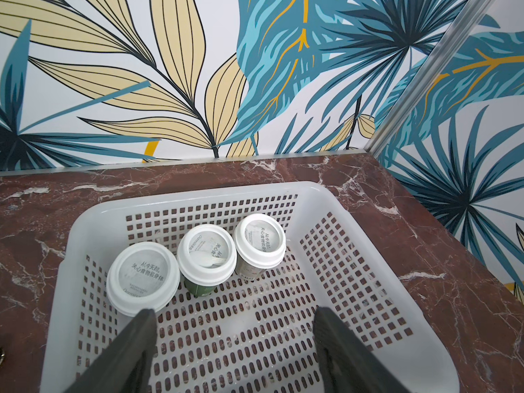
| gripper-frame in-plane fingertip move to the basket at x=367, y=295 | Right by 17 cm, down by 17 cm. |
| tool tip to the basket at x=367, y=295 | 28 cm. |
